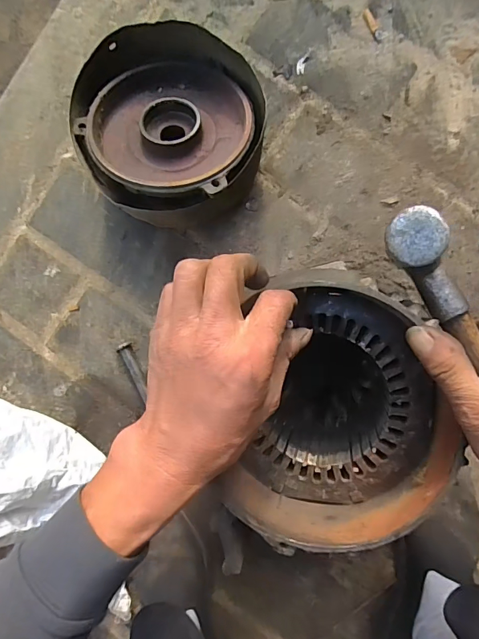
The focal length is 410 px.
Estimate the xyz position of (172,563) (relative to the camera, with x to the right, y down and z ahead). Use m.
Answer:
(-0.086, 0.312, 0.518)

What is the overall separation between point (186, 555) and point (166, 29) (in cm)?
64.8

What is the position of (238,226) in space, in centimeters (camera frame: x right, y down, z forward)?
(-0.2, -12.9, 56.2)

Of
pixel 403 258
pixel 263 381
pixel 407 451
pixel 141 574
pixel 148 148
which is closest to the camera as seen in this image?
pixel 263 381

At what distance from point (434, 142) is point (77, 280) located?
0.531 meters

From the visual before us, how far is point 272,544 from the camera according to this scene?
12.11 inches

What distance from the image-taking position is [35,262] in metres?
0.589

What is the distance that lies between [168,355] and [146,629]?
11.41 inches

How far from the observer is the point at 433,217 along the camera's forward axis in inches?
10.23

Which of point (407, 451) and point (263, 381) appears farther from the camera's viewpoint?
point (407, 451)

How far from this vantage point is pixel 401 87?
55.5 cm

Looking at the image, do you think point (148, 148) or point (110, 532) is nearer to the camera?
point (110, 532)

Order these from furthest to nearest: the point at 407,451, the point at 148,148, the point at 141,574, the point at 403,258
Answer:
1. the point at 141,574
2. the point at 148,148
3. the point at 407,451
4. the point at 403,258

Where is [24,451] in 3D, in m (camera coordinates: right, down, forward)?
(-0.257, 0.157, 0.485)

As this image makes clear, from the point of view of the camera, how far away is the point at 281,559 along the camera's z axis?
1.790ft

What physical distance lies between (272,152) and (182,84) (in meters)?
0.145

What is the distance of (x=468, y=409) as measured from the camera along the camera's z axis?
25.1 centimetres

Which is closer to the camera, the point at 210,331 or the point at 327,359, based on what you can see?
the point at 210,331

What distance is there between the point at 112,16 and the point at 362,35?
35.9cm

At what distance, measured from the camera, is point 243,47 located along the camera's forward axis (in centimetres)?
56.7

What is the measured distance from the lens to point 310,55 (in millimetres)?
562

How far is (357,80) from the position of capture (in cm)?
55.6

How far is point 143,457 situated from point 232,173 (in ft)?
1.057
